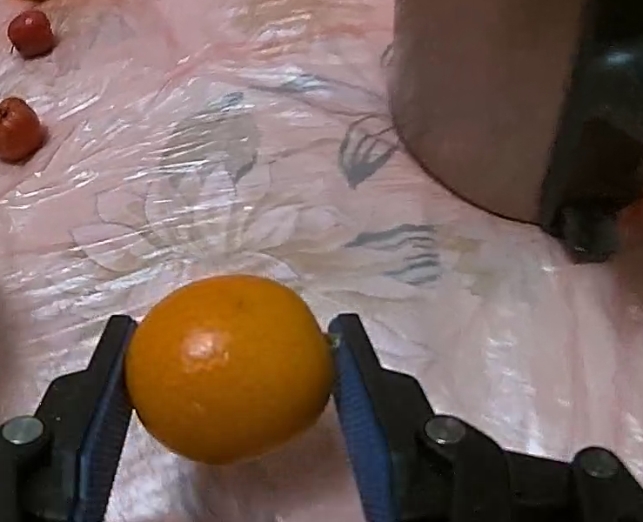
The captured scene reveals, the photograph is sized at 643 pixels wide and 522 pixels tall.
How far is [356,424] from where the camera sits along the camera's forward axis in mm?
97

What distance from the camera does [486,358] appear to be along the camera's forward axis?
161mm

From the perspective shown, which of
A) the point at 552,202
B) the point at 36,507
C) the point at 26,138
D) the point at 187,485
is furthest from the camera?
the point at 26,138

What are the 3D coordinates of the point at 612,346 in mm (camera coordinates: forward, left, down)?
(156, -96, 30)

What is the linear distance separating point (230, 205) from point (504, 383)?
0.390 feet

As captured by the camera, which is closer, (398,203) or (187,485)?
(187,485)

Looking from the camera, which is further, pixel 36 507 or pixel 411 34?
pixel 411 34

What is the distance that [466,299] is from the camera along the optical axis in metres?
0.176

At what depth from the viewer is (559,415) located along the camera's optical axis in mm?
145

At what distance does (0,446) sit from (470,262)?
0.158 m

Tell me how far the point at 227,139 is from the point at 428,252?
0.330ft

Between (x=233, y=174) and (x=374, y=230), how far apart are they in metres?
0.062

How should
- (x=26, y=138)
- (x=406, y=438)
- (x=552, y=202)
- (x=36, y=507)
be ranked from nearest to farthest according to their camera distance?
(x=36, y=507) < (x=406, y=438) < (x=552, y=202) < (x=26, y=138)

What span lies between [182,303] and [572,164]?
14.4 cm

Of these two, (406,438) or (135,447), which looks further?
(135,447)

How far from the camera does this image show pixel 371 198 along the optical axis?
0.686 feet

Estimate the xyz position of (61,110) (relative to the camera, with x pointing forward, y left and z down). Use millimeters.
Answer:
(258, 140, -80)

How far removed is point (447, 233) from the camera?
19.7 centimetres

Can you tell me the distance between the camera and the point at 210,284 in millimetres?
106

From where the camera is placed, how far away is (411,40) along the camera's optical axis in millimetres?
199

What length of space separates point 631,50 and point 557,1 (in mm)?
27

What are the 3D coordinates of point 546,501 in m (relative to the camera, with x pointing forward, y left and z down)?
(0.074, -0.037, 0.039)

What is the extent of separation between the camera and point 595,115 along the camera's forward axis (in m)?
0.150
